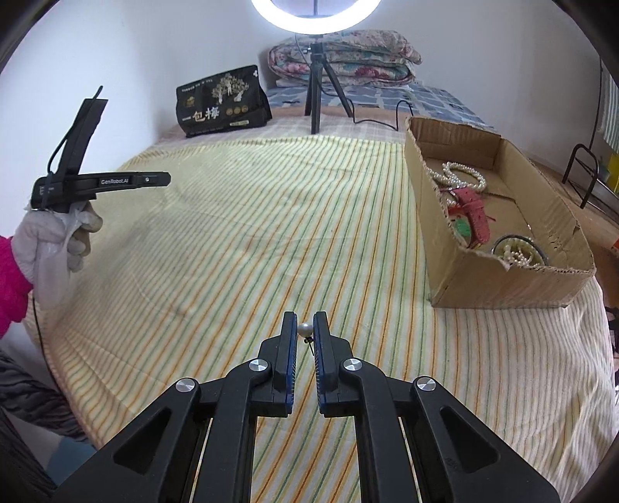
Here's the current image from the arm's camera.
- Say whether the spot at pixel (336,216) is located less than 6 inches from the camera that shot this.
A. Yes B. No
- B
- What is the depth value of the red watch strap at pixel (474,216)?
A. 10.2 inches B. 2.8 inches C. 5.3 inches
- C
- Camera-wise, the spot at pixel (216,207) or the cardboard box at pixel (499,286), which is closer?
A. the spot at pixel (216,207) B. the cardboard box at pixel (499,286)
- B
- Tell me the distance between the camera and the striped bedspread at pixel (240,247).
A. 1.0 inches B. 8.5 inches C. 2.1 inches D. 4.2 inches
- B
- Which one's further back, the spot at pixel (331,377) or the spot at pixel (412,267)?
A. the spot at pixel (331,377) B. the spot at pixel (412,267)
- B
